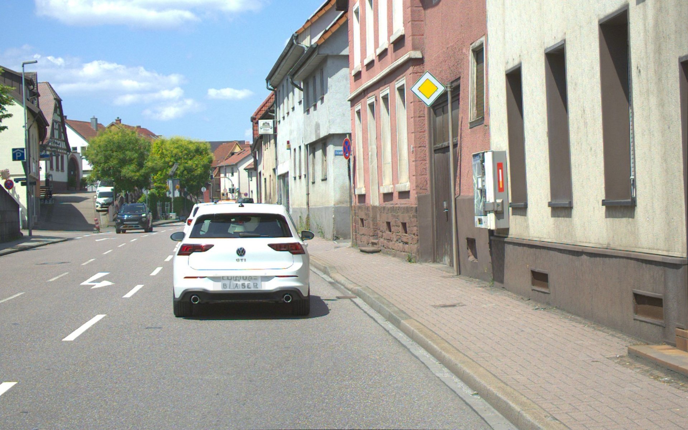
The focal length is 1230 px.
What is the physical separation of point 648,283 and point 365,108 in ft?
75.3

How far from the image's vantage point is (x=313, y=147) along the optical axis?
48.6m

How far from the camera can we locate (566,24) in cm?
1298

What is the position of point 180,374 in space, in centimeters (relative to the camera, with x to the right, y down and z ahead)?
(-138, 139, 1048)

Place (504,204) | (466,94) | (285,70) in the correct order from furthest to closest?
(285,70) > (466,94) > (504,204)

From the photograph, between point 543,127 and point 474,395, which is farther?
point 543,127

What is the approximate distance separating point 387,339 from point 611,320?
2606mm

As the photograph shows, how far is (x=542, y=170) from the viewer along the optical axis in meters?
14.5

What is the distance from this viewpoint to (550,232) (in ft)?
46.2

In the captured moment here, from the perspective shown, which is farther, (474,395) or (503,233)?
(503,233)

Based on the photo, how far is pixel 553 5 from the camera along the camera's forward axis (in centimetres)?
1363

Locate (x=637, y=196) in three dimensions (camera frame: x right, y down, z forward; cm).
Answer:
(277, -13, 1148)

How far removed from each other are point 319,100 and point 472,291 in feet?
89.9

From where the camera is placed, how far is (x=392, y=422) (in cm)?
837

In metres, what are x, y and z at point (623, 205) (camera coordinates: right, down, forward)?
(2.63, -0.05, 11.49)

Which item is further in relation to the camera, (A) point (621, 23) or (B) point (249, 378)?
(A) point (621, 23)

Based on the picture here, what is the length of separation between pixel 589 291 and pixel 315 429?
508cm

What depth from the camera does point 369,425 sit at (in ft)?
27.4

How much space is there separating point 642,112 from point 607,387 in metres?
2.72

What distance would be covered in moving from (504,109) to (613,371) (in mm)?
7427

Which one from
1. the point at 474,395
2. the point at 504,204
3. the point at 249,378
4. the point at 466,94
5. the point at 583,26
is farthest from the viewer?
the point at 466,94

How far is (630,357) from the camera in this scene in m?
10.1

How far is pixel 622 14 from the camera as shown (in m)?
11.0
